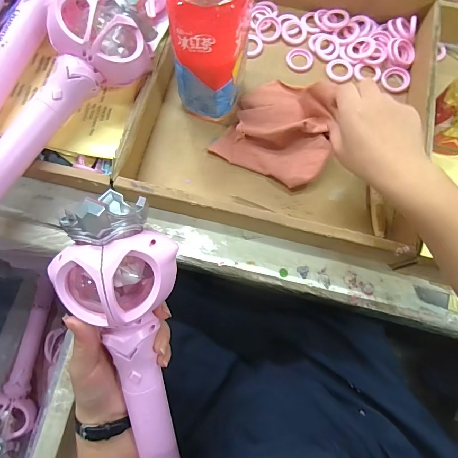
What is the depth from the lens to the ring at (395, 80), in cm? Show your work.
Opposite edges: (380, 80), (410, 80)
Real size across the view: about 4.3 cm
Size in pixels = 410 - 380 = 30 px
Focal length: about 330 px
Depth = focal length * real size / size in pixels = 330 * 4.3 / 30 = 47.3 cm
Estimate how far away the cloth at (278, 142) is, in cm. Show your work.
Opposite edges: (208, 148), (331, 148)
Real size across the view: about 15.7 cm
Size in pixels = 331 - 208 = 123 px
Depth = focal length * real size / size in pixels = 330 * 15.7 / 123 = 42.1 cm
